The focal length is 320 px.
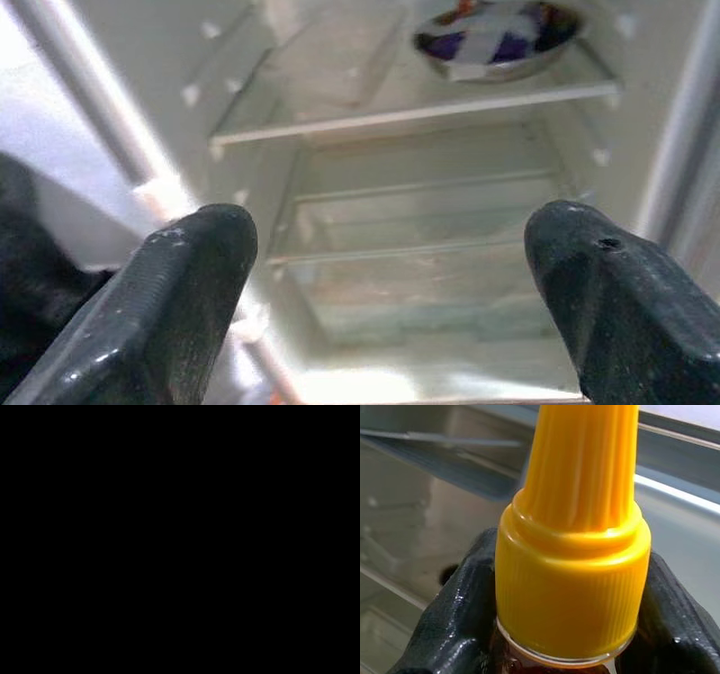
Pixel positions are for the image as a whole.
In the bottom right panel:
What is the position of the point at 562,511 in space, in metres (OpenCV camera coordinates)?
(0.004, -0.005, 0.056)

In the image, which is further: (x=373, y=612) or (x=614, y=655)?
(x=373, y=612)

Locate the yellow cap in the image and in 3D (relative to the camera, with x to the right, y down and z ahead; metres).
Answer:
(572,517), at (0.006, -0.004, 0.056)

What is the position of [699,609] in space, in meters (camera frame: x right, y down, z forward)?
(0.032, 0.014, 0.065)

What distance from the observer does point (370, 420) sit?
1.636 ft

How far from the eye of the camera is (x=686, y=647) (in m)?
0.06

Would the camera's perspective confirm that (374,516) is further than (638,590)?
Yes

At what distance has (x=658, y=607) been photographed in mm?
63

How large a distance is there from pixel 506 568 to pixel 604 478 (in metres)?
0.03

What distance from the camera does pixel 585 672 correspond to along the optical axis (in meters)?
0.07

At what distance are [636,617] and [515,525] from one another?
31 mm

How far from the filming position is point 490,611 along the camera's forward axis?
0.06m

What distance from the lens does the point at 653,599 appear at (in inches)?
2.58

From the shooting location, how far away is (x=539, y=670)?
6.6 cm

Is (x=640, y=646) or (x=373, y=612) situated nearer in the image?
(x=640, y=646)

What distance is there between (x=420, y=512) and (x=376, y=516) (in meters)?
0.11

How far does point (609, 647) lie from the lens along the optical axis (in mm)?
62

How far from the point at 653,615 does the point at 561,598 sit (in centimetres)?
2.0
